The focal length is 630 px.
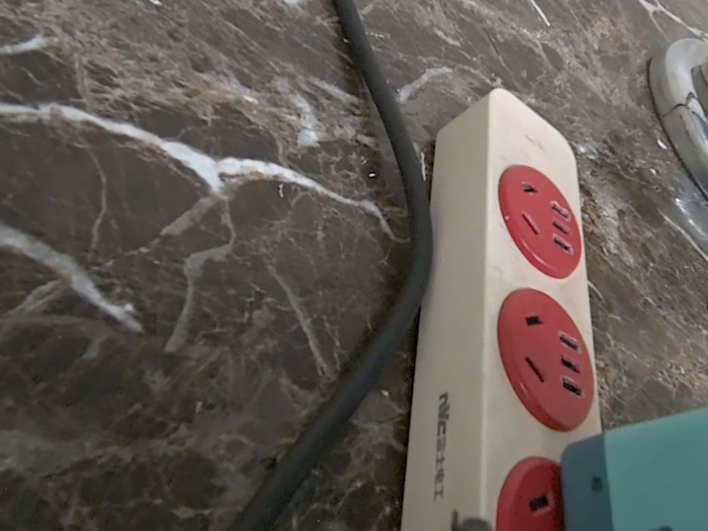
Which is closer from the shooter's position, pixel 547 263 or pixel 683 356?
pixel 547 263

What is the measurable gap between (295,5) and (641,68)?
25.9 centimetres

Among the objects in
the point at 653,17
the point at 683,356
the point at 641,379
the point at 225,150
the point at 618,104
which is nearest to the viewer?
the point at 225,150

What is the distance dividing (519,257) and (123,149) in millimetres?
112

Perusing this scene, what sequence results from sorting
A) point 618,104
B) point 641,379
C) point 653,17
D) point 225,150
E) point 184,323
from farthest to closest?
point 653,17
point 618,104
point 641,379
point 225,150
point 184,323

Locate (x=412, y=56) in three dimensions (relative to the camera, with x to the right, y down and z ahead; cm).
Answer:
(2.5, -8.1, 25.1)

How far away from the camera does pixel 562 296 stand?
186mm

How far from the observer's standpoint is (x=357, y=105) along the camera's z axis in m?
0.220

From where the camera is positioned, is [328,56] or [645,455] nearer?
[645,455]

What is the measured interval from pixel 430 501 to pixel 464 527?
0.200ft

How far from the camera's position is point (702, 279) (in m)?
0.306

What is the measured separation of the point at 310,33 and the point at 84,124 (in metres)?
0.091

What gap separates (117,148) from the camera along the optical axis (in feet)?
0.539

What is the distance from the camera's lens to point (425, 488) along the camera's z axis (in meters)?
0.157

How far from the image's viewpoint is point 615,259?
0.271 m

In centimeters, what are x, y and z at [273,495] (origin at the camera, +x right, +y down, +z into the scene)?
(-1.7, 4.7, 14.9)

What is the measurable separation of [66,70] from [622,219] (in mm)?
237

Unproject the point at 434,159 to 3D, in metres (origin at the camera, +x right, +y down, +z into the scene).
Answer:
(0.029, -0.036, 0.222)

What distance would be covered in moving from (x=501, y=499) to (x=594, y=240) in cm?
15.5

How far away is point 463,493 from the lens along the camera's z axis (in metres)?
0.146

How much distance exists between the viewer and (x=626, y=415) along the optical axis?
0.231m

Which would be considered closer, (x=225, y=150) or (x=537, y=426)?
(x=537, y=426)

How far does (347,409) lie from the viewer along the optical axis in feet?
0.545
